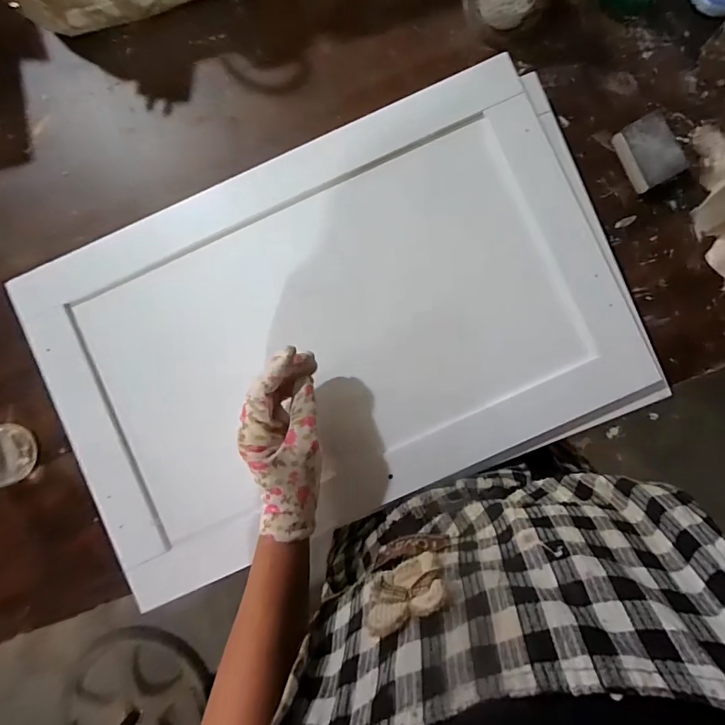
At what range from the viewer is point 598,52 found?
40.0 centimetres

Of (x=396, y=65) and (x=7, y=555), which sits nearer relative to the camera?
(x=396, y=65)

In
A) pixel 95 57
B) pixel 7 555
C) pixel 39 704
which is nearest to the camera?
pixel 95 57

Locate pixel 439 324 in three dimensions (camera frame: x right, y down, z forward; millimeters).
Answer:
(80, -40, 416)

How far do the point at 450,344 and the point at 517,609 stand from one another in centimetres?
24.9

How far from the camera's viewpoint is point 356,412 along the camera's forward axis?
423mm

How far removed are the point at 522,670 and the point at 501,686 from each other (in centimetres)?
1.1

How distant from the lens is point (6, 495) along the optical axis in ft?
1.759

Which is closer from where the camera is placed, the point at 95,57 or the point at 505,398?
the point at 505,398

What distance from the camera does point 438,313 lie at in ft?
1.360

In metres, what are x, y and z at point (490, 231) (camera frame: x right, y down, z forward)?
(0.127, -0.130, 0.391)

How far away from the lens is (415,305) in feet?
1.362

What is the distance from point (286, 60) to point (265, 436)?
405 mm

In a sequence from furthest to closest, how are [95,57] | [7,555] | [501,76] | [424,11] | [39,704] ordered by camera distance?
1. [39,704]
2. [7,555]
3. [95,57]
4. [424,11]
5. [501,76]

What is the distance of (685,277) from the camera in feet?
1.334

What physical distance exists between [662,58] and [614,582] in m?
0.509

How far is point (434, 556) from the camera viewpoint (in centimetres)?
25.5

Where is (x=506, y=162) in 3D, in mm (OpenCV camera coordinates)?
(141, -195, 379)

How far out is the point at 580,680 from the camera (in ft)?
0.576

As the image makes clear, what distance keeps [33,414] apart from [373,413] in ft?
1.293

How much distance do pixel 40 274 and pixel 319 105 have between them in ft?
1.091

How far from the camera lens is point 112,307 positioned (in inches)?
17.84

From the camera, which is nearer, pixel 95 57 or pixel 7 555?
pixel 95 57
